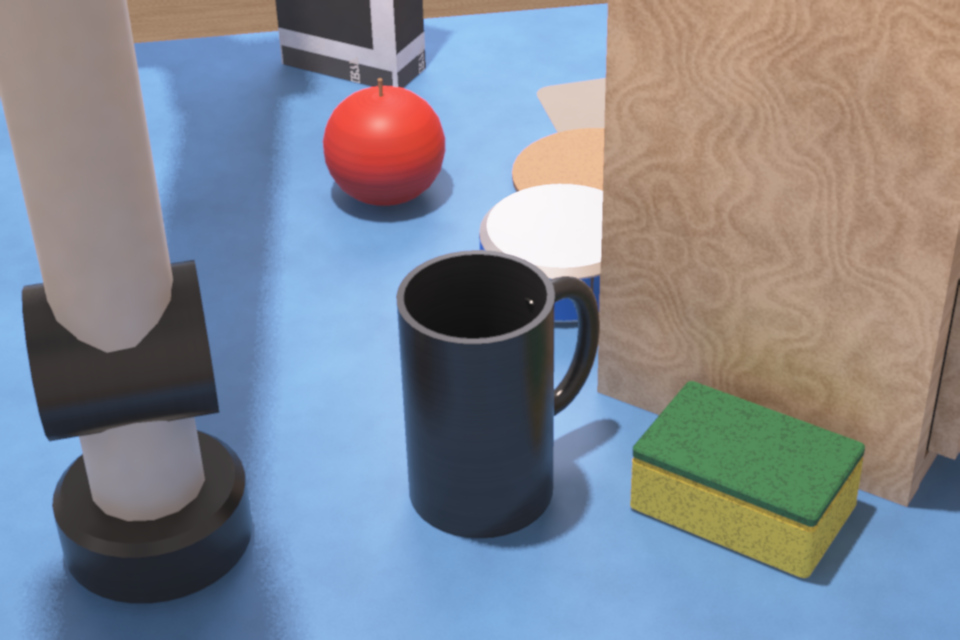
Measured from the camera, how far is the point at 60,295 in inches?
23.93

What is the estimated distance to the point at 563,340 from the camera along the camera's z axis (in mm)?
822

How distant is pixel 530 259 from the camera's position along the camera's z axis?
0.817 meters

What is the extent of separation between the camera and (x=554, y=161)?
3.116ft

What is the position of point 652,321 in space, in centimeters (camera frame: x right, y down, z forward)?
(7.8, 0.1, 74.4)

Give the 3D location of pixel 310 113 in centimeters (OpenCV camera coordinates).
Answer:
(-10.5, -12.7, 101.0)

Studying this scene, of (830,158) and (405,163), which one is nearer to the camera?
(830,158)

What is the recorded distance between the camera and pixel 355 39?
1.019 meters

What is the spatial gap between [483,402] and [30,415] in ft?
0.812

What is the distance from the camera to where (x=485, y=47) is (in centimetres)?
107.4

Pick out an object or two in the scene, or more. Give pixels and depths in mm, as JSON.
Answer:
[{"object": "mug", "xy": [485, 387], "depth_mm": 660}]

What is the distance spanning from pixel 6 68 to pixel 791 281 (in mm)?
329

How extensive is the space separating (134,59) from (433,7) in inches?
97.63

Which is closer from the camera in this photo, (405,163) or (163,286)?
(163,286)

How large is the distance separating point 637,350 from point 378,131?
8.34 inches

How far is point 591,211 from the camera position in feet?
2.791

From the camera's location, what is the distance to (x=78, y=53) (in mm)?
540
